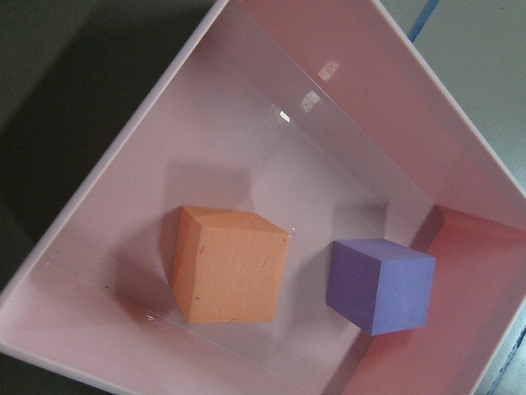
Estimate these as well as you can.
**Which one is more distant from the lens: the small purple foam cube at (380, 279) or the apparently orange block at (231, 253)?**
The small purple foam cube, I'd say.

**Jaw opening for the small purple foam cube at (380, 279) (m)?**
0.08 m

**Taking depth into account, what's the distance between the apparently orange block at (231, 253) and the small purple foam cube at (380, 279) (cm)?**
Somewhere around 12 cm.

